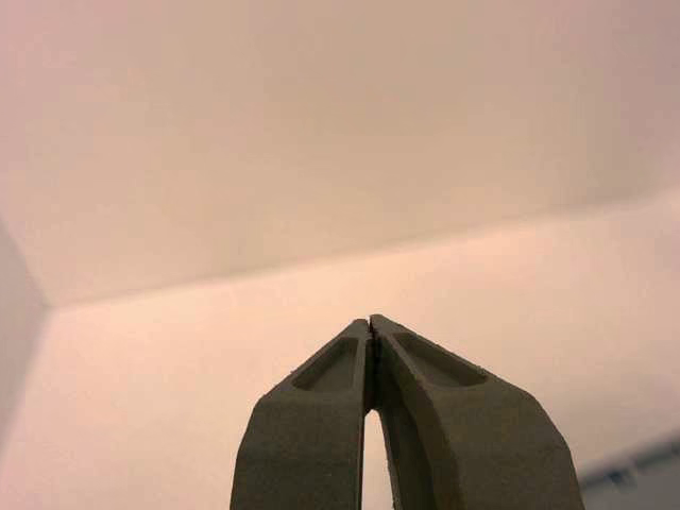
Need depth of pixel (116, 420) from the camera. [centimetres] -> I'd estimate 45.0 cm.
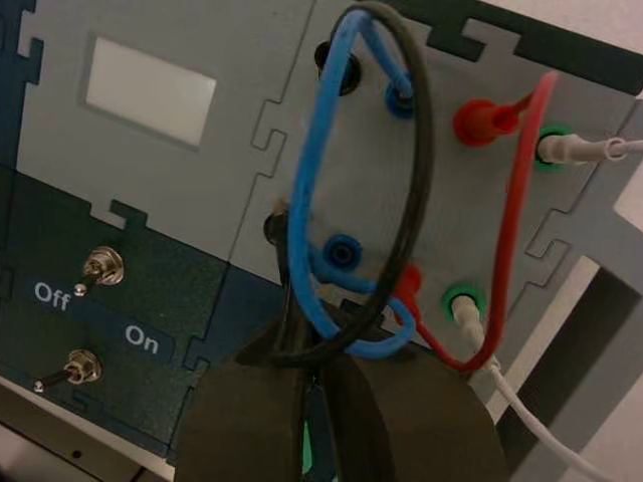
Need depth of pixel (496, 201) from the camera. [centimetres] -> I'd estimate 14.2 cm.
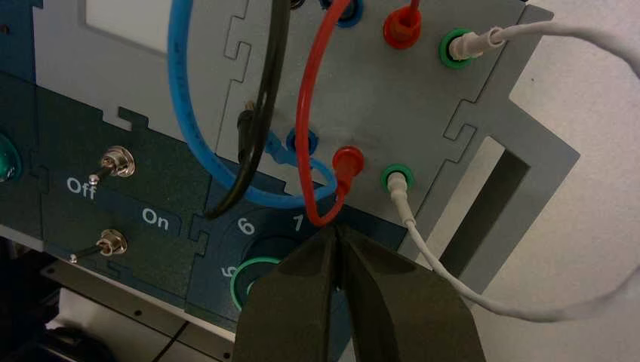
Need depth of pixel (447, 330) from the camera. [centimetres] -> I'd estimate 6.9 cm.
